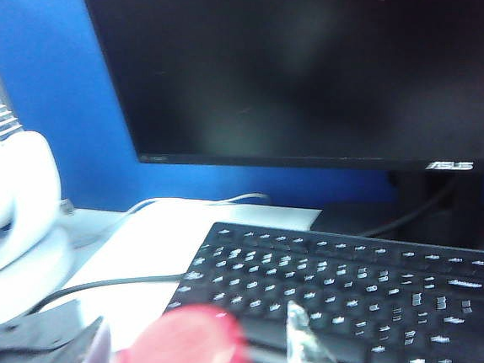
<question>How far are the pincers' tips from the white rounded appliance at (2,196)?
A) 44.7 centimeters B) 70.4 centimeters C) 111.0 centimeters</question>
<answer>A</answer>
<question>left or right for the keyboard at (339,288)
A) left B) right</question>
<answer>B</answer>
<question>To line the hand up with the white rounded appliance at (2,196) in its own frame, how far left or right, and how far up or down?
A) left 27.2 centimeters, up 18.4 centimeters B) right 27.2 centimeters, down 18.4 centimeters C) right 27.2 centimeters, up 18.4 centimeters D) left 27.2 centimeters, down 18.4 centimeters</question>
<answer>D</answer>
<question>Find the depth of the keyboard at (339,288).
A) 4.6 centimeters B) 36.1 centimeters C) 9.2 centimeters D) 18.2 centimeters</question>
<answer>B</answer>
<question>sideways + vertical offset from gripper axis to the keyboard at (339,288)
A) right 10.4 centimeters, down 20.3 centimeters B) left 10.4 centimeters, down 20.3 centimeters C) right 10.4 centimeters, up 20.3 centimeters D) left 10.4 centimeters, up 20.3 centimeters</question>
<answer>A</answer>
